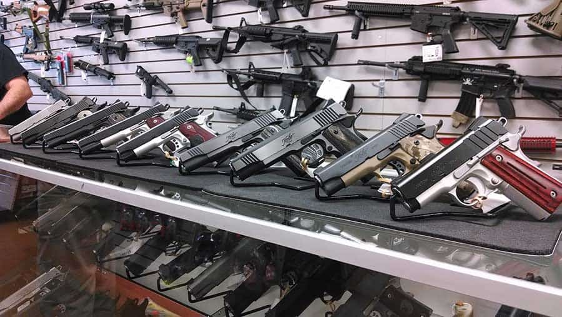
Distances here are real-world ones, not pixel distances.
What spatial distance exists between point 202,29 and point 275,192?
2102 millimetres

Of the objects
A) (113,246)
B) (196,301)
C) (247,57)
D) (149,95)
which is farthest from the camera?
(149,95)

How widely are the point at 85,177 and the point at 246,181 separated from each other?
824 mm

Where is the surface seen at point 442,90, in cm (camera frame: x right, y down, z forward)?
(89, -37, 200)

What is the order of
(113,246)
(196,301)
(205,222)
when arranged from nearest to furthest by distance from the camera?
(205,222), (196,301), (113,246)

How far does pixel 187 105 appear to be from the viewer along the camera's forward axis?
318cm

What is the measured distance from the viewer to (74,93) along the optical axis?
437cm

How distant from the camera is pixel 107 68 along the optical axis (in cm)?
389

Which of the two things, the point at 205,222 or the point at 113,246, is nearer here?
the point at 205,222

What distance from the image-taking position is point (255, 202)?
1250mm

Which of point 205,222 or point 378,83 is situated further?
point 378,83

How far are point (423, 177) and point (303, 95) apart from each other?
152cm

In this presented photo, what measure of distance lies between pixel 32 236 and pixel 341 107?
2.08m

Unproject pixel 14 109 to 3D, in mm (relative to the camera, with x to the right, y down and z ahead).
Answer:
(-2238, -414, 3037)

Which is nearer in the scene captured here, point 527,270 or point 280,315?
point 527,270

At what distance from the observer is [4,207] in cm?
239

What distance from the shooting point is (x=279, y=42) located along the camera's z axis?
2.46m

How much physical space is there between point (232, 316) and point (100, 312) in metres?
0.96

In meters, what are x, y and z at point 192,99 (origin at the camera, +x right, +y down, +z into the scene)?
(-0.78, -0.51, 3.16)

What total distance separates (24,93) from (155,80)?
1.06 m

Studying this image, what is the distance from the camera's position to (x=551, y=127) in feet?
5.78

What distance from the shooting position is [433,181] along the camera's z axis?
1.00 metres

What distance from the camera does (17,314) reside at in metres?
2.08
